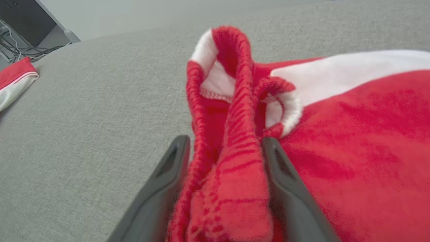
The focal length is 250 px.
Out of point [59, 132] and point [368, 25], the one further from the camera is point [59, 132].
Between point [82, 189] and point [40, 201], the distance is 5 centimetres.
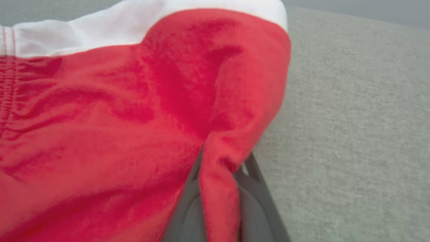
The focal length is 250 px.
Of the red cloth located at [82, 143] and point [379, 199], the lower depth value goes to point [379, 199].
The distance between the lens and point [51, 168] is 12 centimetres.
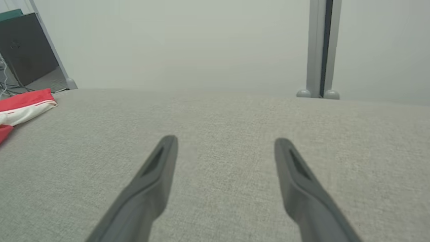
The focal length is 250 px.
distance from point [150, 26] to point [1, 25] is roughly 156 centimetres
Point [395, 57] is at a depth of 52 centimetres.
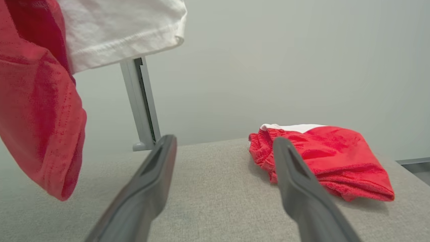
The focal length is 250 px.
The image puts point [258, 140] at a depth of 38 centimetres.
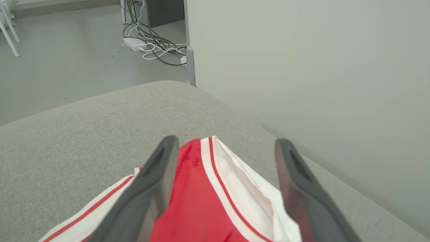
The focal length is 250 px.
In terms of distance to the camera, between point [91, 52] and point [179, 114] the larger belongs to point [91, 52].
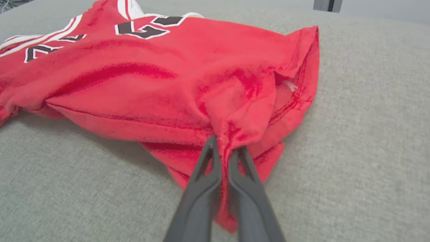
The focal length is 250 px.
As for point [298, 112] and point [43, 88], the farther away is point [43, 88].
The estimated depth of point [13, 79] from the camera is 22 centimetres.
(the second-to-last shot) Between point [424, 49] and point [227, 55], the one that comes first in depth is point [424, 49].
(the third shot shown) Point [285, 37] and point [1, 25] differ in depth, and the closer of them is point [285, 37].
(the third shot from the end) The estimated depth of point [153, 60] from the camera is 65 centimetres.
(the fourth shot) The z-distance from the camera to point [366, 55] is 67 centimetres.
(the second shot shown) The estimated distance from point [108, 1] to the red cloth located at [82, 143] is 15 centimetres.
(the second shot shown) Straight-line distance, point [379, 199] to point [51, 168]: 16 centimetres.
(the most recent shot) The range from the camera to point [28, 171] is 18 centimetres.
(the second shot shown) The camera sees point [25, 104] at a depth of 15 centimetres.
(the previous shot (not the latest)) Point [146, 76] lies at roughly 132 centimetres from the camera.
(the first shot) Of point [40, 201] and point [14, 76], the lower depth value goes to point [40, 201].
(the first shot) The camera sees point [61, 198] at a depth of 20 centimetres.
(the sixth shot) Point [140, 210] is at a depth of 15 centimetres.
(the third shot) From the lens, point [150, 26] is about 75 centimetres away.
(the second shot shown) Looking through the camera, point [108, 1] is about 22 centimetres away.
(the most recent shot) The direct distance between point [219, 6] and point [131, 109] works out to 27 centimetres.
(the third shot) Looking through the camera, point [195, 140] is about 30 centimetres away.
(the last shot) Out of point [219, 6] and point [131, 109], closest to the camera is point [131, 109].
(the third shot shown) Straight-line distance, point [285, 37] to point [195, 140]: 42 centimetres.
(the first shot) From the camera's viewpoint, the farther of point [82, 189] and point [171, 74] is point [171, 74].
